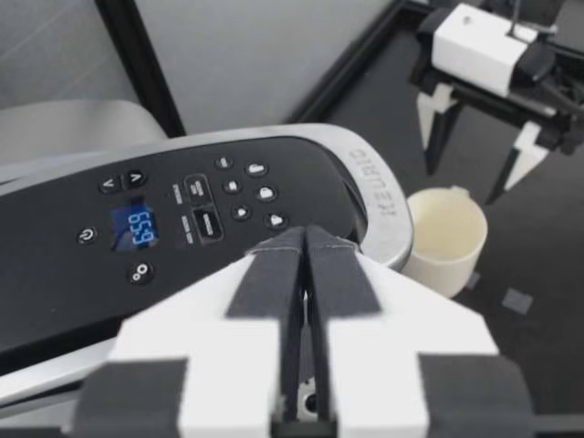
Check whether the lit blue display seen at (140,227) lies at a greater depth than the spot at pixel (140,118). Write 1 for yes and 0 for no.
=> 0
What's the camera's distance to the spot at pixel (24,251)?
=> 24.1 centimetres.
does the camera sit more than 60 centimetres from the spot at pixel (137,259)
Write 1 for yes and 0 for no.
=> 0
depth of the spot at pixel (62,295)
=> 22.8 centimetres.
